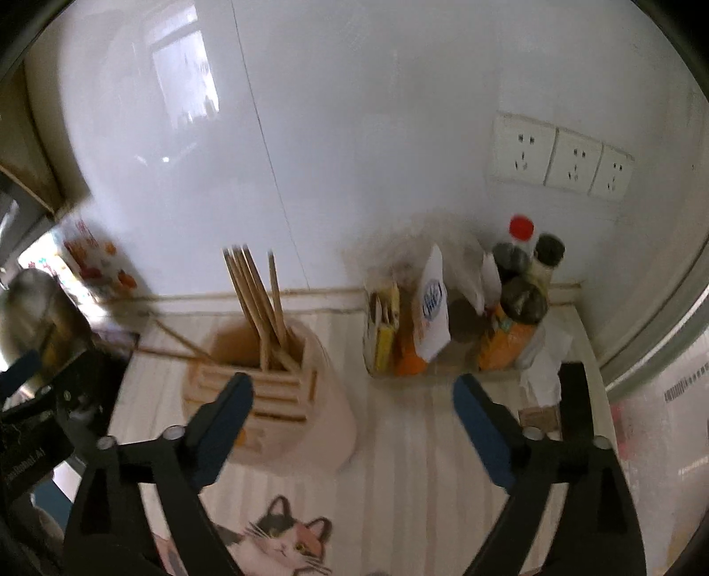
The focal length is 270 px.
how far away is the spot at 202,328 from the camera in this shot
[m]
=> 0.478 meters
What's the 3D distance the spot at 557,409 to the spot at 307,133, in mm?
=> 523 millimeters
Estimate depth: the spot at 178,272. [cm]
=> 43.4 centimeters
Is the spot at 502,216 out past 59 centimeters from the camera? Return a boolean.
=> False
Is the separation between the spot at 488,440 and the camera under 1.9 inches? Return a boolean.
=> False
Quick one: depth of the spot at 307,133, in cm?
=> 25.5 centimeters
